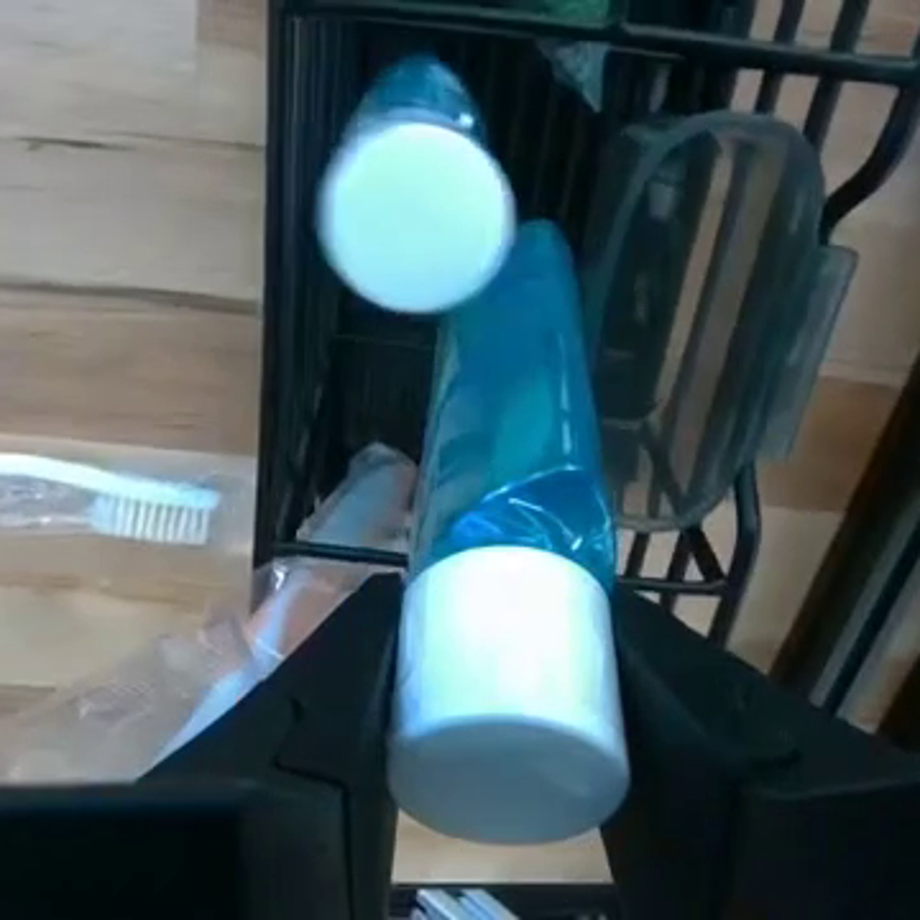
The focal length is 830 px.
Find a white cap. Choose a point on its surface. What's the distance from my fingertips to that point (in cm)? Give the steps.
Where the fingertips would meet: pixel (495, 598), depth: about 10.9 cm
White cap: pixel (509, 775), depth: about 7.7 cm
Ahead = object depth - fingertip depth = 7.7 - 10.9 = -3.2 cm
Right of the fingertips: about -0.2 cm
Down from the fingertips: about 1.1 cm
Total distance = sqrt(ahead^2 + right^2 + down^2) = sqrt((-3.2)^2 + (-0.2)^2 + 1.1^2) = 3.4 cm
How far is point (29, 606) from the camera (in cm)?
23.7
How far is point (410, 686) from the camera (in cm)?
7.9
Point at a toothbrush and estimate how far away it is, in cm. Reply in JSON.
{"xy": [146, 509], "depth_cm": 22.5}
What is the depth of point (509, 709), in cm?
7.3
